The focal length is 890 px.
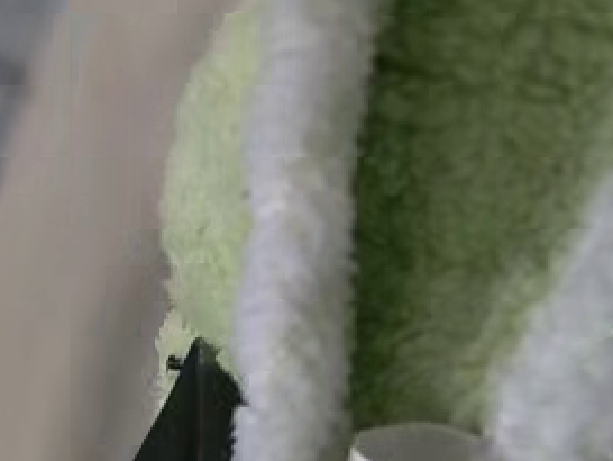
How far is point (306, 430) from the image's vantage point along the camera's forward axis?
0.065m

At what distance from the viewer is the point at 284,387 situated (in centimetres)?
6.6

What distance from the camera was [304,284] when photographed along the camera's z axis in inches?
2.62

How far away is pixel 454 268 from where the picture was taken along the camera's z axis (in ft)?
0.239

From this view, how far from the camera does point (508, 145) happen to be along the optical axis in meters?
0.072

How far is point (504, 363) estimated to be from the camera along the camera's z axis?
71 mm

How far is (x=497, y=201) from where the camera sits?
0.236 feet

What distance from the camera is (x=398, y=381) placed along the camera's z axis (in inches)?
2.85
